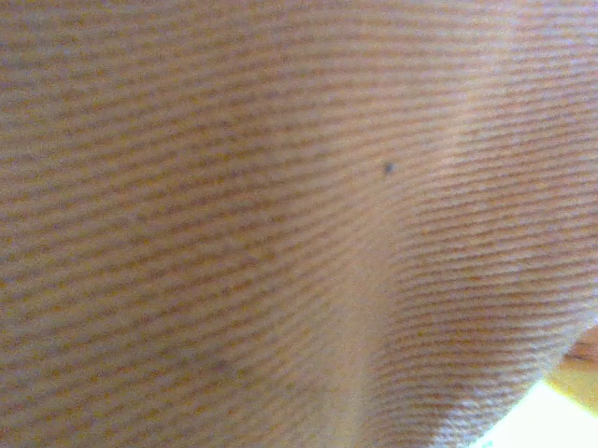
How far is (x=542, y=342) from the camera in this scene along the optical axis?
3.18 inches

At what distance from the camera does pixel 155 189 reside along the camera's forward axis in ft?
0.180

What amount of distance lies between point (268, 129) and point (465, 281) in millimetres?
57

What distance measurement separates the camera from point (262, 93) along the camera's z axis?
2.28 inches

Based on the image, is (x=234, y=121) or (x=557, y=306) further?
(x=557, y=306)

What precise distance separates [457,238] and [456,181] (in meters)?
0.013

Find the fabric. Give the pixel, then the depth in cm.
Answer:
(280,224), 6.1 cm

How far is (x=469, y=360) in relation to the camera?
8.0 cm

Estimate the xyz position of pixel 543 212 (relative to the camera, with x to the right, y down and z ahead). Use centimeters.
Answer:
(5.4, -0.3, 8.0)

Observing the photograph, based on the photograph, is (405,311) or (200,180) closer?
(200,180)

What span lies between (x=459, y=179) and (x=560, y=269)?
0.096 ft

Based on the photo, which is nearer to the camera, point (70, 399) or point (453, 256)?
point (70, 399)

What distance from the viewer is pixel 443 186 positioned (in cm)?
8.2

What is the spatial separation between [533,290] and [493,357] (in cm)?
1.8

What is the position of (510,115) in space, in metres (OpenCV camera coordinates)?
(0.046, -0.024, 0.079)

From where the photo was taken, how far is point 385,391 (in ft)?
0.277

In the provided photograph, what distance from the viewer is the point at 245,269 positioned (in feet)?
0.197

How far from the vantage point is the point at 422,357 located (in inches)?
3.28
